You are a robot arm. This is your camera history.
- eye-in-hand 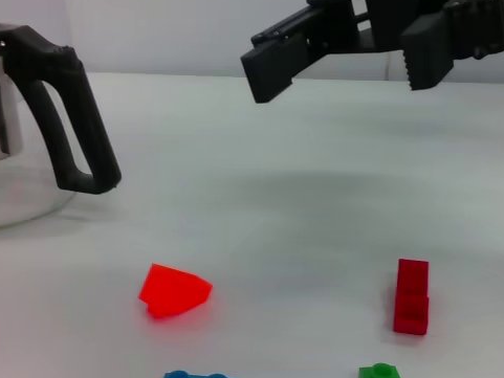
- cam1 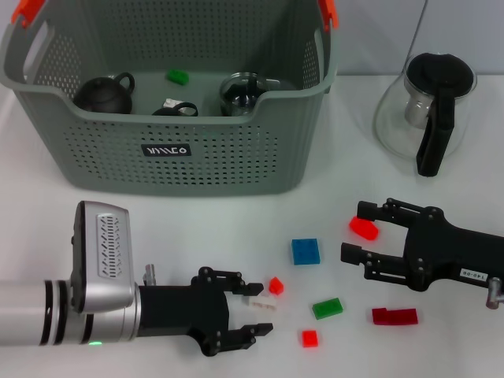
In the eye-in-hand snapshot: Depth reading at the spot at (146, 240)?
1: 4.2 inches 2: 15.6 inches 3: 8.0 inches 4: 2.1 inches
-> 2
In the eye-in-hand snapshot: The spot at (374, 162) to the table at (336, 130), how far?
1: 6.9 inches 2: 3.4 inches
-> 2
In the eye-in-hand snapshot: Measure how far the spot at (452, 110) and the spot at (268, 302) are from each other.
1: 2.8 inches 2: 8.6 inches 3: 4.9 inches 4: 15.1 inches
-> 4
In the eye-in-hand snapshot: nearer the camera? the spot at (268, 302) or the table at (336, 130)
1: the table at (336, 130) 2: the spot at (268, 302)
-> 2
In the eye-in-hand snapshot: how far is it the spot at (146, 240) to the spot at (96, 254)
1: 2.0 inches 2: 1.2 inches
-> 2
